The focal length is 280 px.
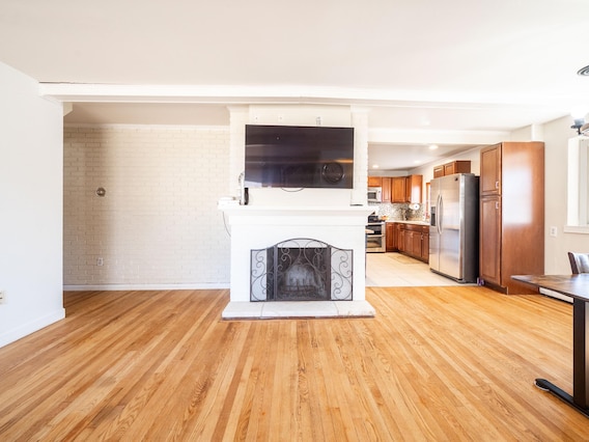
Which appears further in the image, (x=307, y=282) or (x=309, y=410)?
(x=307, y=282)

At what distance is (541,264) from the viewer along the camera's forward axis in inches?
154

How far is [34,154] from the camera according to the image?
9.04ft

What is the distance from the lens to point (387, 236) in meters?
8.05

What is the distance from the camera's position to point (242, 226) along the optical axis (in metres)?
3.33

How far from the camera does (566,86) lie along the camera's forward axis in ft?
9.40

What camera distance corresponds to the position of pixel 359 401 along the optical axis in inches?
65.6

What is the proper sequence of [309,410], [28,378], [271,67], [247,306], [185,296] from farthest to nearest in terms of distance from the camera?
[185,296], [247,306], [271,67], [28,378], [309,410]

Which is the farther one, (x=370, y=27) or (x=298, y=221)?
(x=298, y=221)

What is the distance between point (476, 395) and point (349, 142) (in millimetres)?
2550

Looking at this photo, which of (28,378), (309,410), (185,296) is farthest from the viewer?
(185,296)

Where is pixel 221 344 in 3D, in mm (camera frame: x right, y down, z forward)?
(-627, 1065, 2413)

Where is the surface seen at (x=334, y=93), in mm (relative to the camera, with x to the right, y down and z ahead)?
(433, -1372, 3009)

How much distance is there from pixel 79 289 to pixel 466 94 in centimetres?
571

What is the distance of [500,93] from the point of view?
3051 millimetres

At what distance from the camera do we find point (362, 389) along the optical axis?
1.78 metres

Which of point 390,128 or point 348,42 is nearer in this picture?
point 348,42

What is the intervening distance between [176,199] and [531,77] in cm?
447

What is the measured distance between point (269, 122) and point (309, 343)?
95.5 inches

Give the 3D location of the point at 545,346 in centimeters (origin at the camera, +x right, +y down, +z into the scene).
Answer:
(215, 107, 235)

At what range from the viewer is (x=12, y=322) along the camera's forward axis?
2538 mm

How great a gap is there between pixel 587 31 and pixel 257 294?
3683 millimetres

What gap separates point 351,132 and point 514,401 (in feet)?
8.87
